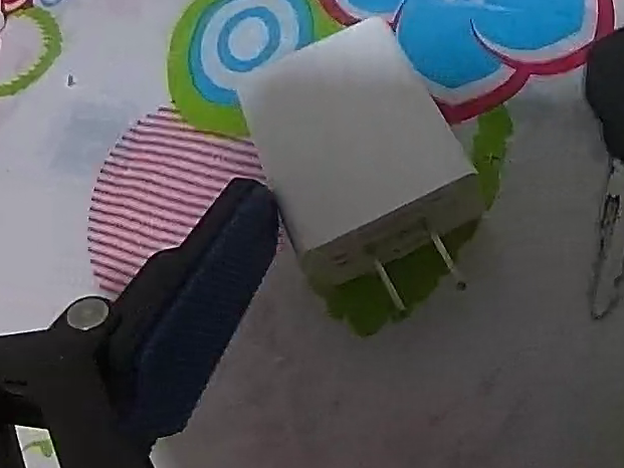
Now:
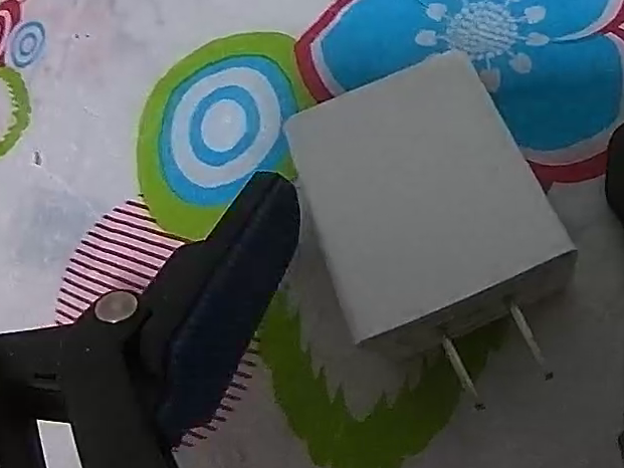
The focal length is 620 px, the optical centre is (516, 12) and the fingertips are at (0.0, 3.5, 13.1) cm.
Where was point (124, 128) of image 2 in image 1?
[155, 47]
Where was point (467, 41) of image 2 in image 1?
out of view
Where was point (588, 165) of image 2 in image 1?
[558, 63]
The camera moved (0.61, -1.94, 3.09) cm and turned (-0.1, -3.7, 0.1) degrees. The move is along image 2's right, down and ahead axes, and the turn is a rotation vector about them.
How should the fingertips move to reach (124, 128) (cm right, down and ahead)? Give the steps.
In image 1: (155, 47)
Lens distortion: too large to triangulate
Depth by eye ≈ 13.4 cm
Right of the camera ≈ -10.1 cm
Down from the camera ≈ 3.0 cm
From the fingertips = (right, down, depth) - fingertips = (-10.1, 3.0, 13.4) - (0.0, 3.5, 13.1) = (-10.1, -0.5, 0.3) cm
If I closed now, would that point be between the fingertips? no
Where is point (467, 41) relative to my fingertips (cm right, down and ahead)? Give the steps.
In image 1: out of view, so can't triangulate
Depth by eye ≈ 14.7 cm
Right of the camera = (x - centre x) × depth / focal length = (467 - 516) × 14.7 / 620 = -1.2 cm
Down from the camera = (y - centre y) × depth / focal length = (41 - 12) × 14.7 / 620 = 0.7 cm
From the fingertips = (right, down, depth) - fingertips = (-1.2, 0.7, 14.7) - (0.0, 3.5, 13.1) = (-1.2, -2.8, 1.6) cm
If I closed now, would that point be between the fingertips? no
